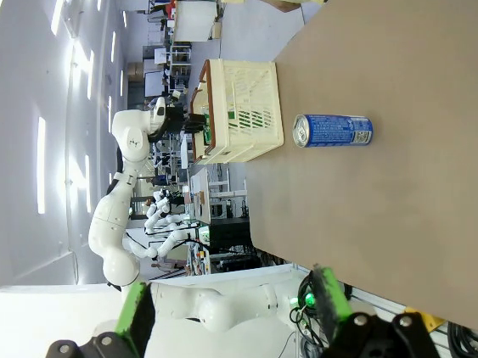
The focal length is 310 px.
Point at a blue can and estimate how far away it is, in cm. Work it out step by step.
Pixel: (334, 129)
Edge pixels: (332, 115), (332, 146)
Apparent size = 146 - 115 = 31 px
Real size ≈ 5.0 cm
Distance from the camera = focal length * real size / apparent size = 310 * 5.0 / 31 = 50.0 cm
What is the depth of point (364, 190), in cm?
52.1
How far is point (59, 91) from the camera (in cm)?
332.9
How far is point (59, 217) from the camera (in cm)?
331.5
